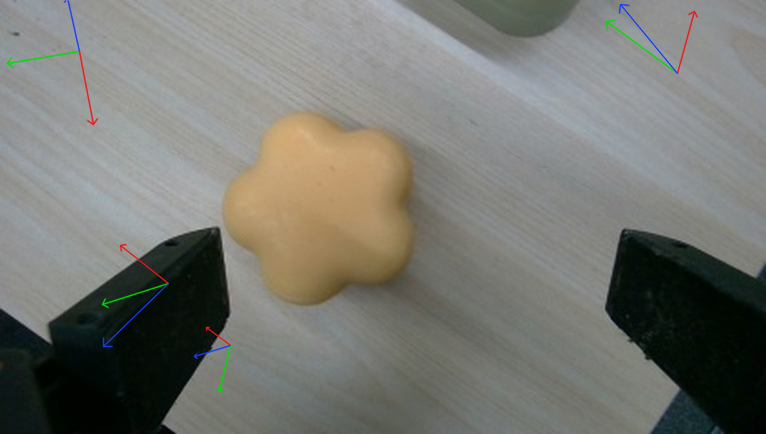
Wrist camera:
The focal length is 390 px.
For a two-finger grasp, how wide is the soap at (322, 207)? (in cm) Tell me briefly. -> Something like 6.2 cm.
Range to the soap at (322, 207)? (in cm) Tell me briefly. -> 12.7 cm from the camera.
